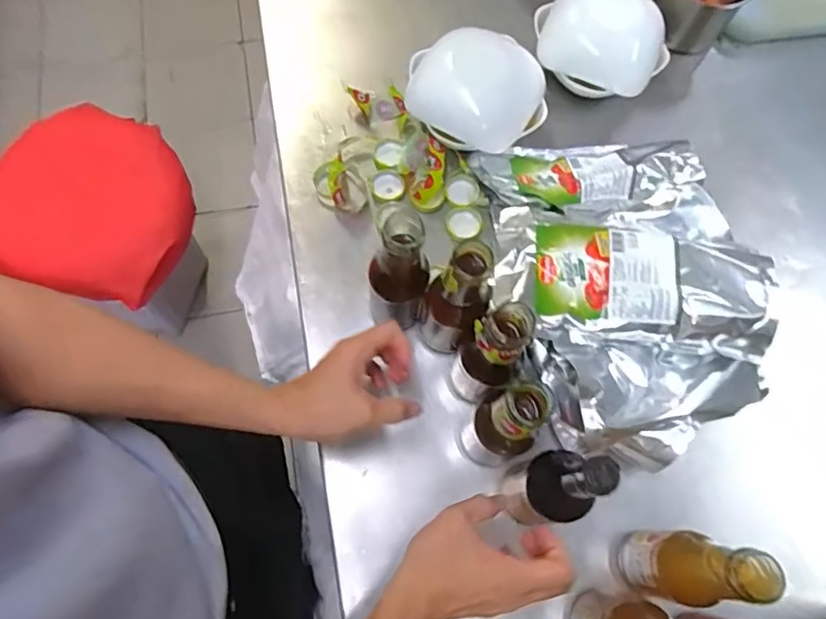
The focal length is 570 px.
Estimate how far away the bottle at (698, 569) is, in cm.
48.7
